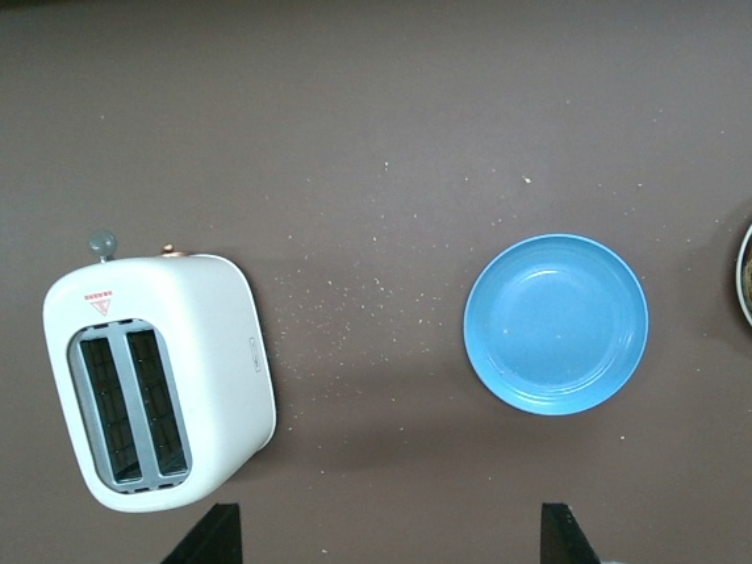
How do the toaster and the blue plate compare, which is closer to the camera? the toaster
Is the blue plate more than 30 centimeters in width? Write 1 for yes and 0 for no. 0
Please determine how far apart the blue plate at column 556, row 314 and the toaster at column 155, row 349 are. I need it in centimeters. No need to be exact. about 41 centimeters
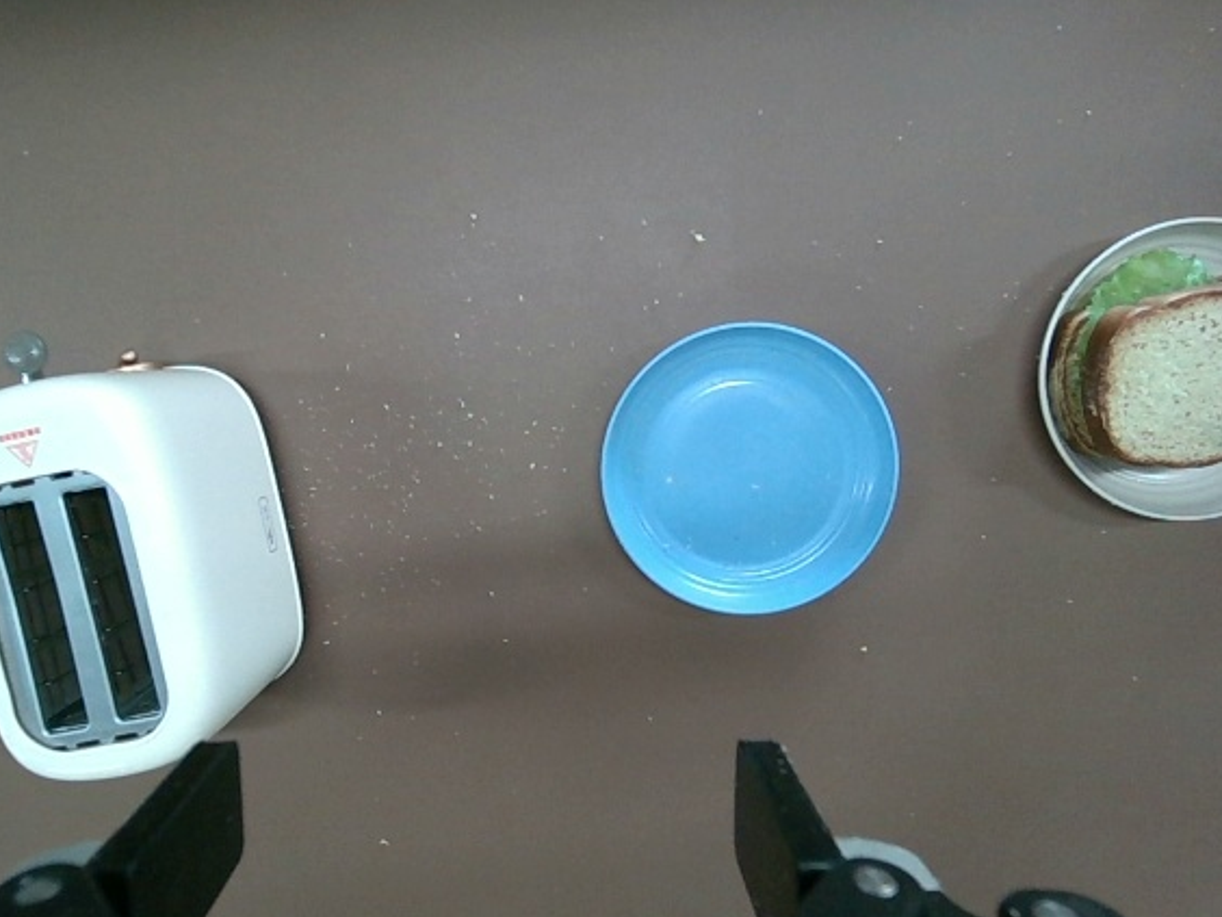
How do the blue plate and the toaster compare, which is closer to the camera? the toaster
Please determine how far apart the toaster at column 111, row 501 and the blue plate at column 750, row 443 are. I need it in centimeters. No need to be exact. about 40 centimeters
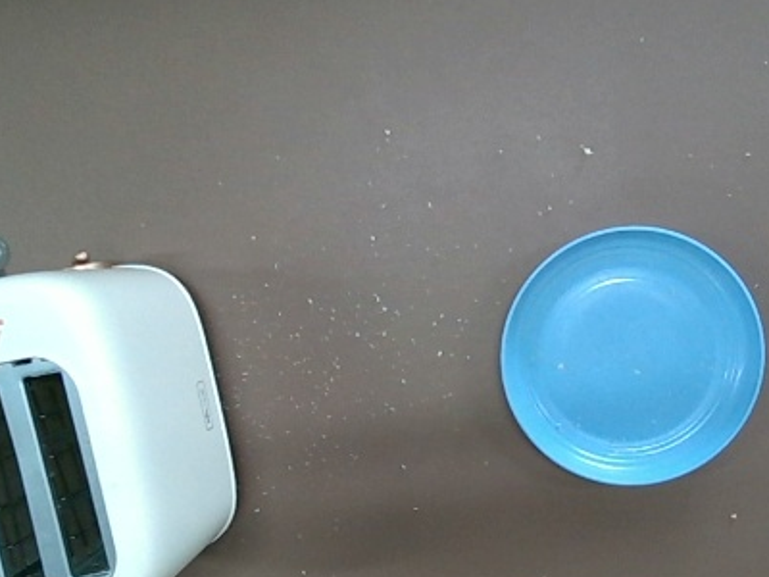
How do the blue plate and the toaster compare, which is closer to the camera? the toaster
Please determine how far apart the blue plate at column 633, row 333 and the toaster at column 66, row 385 are. I need it in centimeters. No need to be exact. about 40 centimeters
